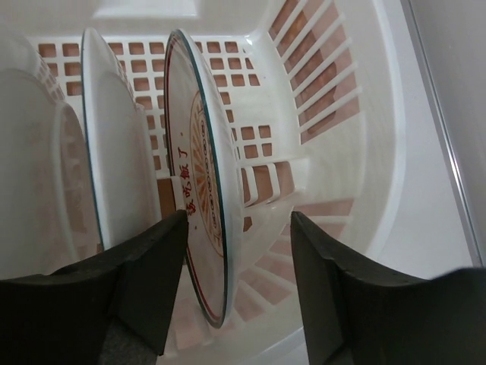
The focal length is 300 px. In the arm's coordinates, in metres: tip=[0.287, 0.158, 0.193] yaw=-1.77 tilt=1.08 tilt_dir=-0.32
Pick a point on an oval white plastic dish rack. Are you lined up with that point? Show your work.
Oval white plastic dish rack: pixel (301, 68)
Spot straight below the gripper: (237, 218)
Error right in the picture: about 0.089 m
Error up in the picture: about 0.170 m
Picture right, in the arm's axes = (cos(yaw), sin(yaw)) = (cos(-1.77), sin(-1.77)) = (-0.198, -0.980)
Picture up, in the arm's axes = (-sin(yaw), cos(yaw)) = (0.980, -0.198)
Move = error right * picture right + error up * picture up = 0.089 * (-0.198, -0.980) + 0.170 * (0.980, -0.198) = (0.149, -0.121) m
New position = tip + move = (0.287, 0.158) + (0.149, -0.121) = (0.436, 0.037) m
Length of the move = sqrt(0.149^2 + (-0.121)^2) = 0.192 m
Lined up (within 0.02 m)? 0.192 >= 0.02, so no
